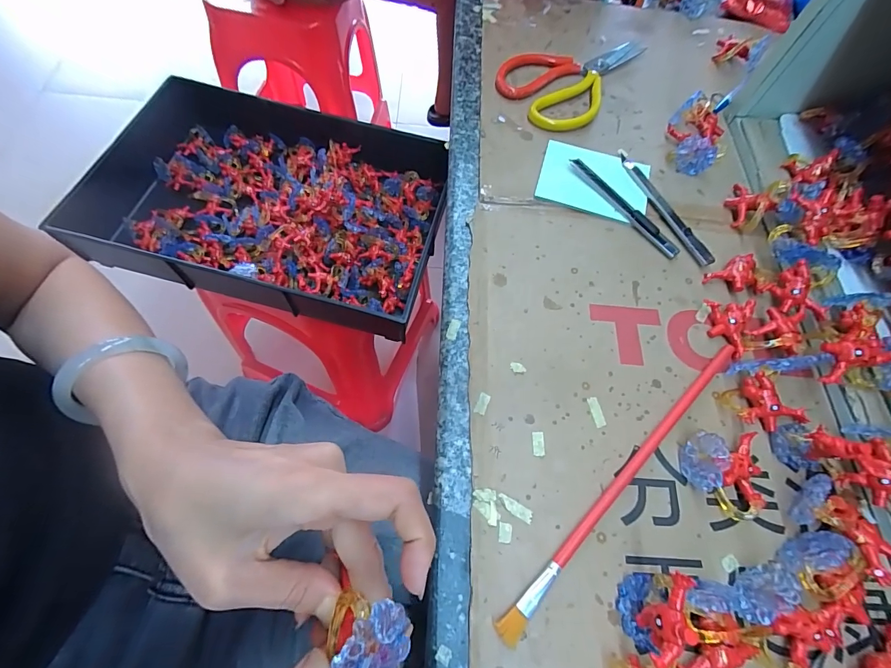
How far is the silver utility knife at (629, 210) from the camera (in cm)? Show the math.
Edges: (572, 159), (676, 256)
Physical size across the view ≈ 12.6 cm
Size in pixels = √((676 − 572)² + (256 − 159)²) = 142 px
Focal length ≈ 400 px
Distance = focal length × physical size / size in pixels = 400 × 12.6 / 142 = 35.5 cm
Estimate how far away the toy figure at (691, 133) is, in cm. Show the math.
Edges: (697, 91), (697, 175)
Physical size across the view ≈ 8.2 cm
Size in pixels = 175 − 91 = 84 px
Distance = focal length × physical size / size in pixels = 400 × 8.2 / 84 = 39.0 cm
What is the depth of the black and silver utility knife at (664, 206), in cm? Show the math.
Edges: (618, 154), (709, 265)
Physical size across the view ≈ 12.9 cm
Size in pixels = √((709 − 618)² + (265 − 154)²) = 144 px
Distance = focal length × physical size / size in pixels = 400 × 12.9 / 144 = 35.8 cm
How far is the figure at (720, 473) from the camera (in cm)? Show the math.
Edges: (745, 432), (745, 520)
Physical size across the view ≈ 5.7 cm
Size in pixels = 520 − 432 = 88 px
Distance = focal length × physical size / size in pixels = 400 × 5.7 / 88 = 25.9 cm
